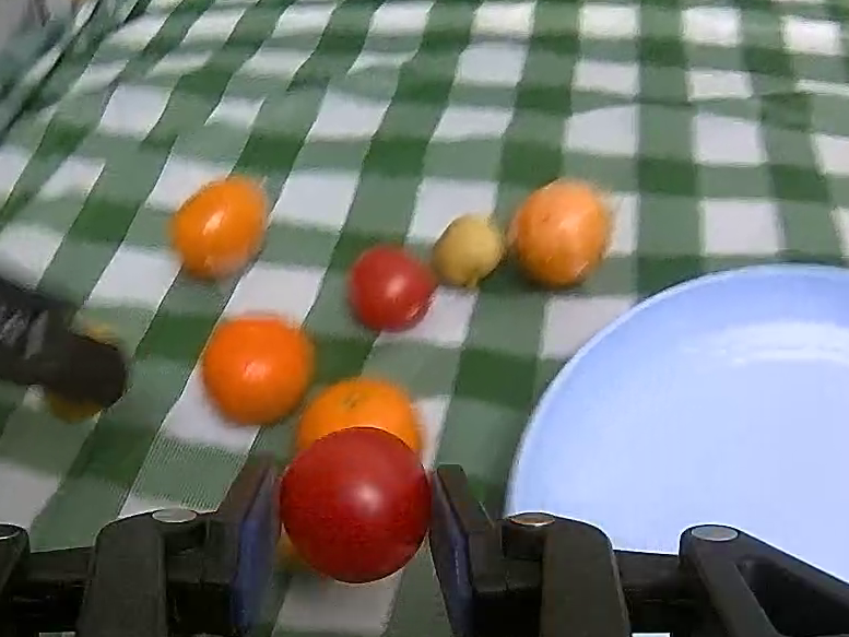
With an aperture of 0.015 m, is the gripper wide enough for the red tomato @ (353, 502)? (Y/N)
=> N
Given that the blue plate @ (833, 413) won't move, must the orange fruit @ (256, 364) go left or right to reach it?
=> Right
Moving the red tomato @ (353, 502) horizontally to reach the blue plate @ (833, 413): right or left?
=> Right
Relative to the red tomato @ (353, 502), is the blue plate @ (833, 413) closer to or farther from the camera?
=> Farther
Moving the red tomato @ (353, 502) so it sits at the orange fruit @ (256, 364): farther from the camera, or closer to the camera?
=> Farther
